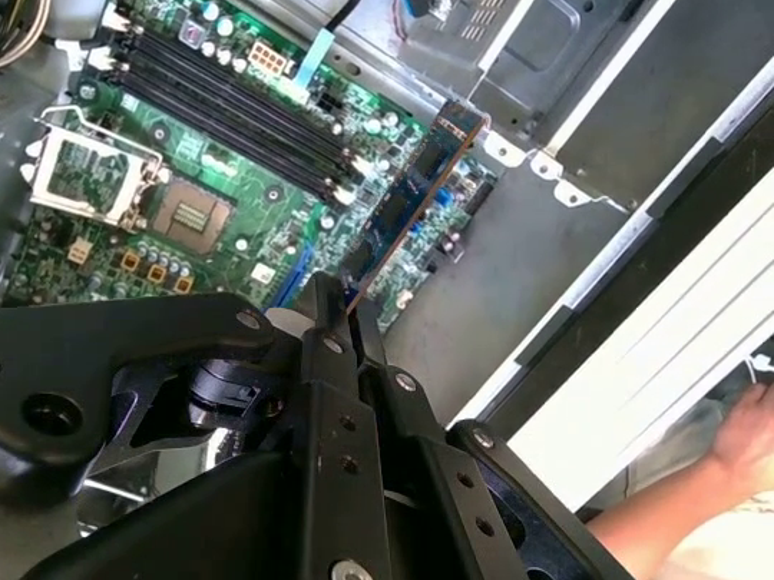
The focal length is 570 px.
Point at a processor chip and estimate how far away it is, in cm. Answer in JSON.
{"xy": [192, 215], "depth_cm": 35.5}
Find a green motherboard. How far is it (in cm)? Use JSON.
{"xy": [231, 226], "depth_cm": 36.1}
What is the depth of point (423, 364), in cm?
35.3
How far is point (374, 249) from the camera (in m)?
0.15
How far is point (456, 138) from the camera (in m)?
0.13
